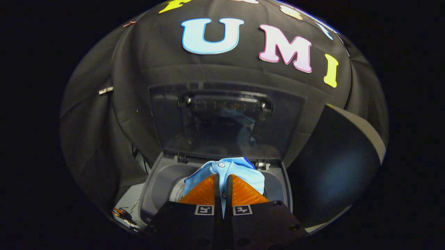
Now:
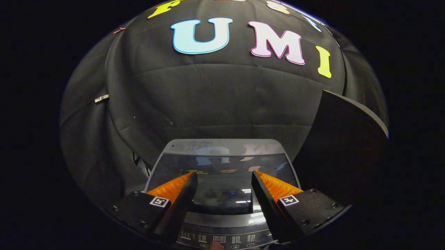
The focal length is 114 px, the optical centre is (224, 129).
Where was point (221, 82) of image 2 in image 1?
[229, 80]
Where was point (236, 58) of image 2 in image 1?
[243, 61]
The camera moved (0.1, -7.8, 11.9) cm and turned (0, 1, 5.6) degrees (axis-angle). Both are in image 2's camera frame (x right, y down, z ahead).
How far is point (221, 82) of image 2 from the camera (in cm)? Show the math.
Match in image 1: (229, 80)
Lens distortion: too large to triangulate
Depth ≈ 39.7 cm
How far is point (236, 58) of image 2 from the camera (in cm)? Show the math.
Match in image 1: (243, 61)
Lens distortion: too large to triangulate
Depth ≈ 34.5 cm
